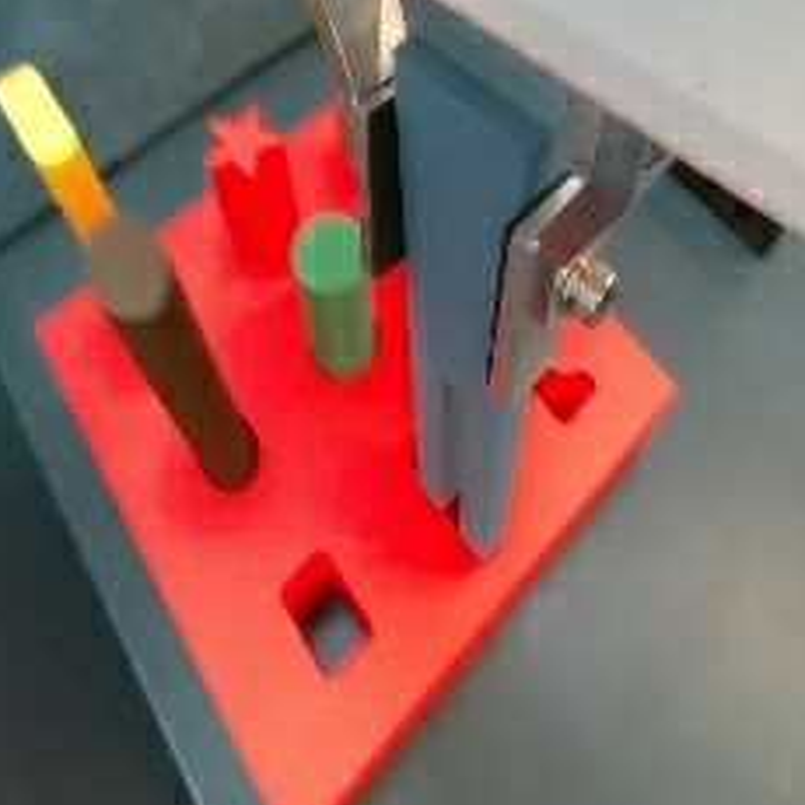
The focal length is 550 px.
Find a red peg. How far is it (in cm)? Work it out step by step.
Position in the image: (246, 169)
Edge pixels: (217, 200), (287, 178)
Apparent span = sqrt((287 - 217)^2 + (200 - 178)^2) = 73 px
Physical span: about 3.4 cm
Depth = focal length * physical span / apparent span = 550 * 3.4 / 73 = 25.6 cm
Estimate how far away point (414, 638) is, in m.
0.225
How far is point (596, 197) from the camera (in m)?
0.104
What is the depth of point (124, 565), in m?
0.284
